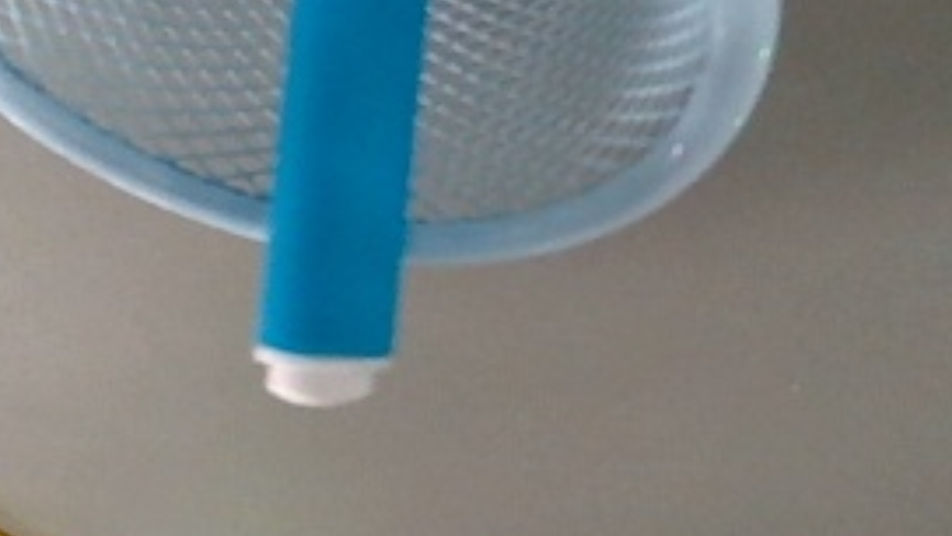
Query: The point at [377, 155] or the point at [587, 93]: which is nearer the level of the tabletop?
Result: The point at [587, 93] is lower.
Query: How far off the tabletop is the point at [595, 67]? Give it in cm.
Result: It's 8.0 cm up.
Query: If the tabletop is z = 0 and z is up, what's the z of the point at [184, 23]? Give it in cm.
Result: Its height is 8.2 cm.
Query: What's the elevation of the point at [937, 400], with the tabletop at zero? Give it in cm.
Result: It's 0.0 cm up.
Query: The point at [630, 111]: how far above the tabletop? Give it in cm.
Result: Its height is 8.8 cm.
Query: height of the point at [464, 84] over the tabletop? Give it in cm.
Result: It's 8.0 cm up.
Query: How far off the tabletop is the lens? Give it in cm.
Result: It's 18.1 cm up.
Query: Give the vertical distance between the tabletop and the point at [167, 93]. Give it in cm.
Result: It's 9.2 cm up.
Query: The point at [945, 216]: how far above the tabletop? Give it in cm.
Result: Its height is 0.0 cm.
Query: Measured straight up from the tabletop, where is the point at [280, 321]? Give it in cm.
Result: Its height is 12.5 cm.
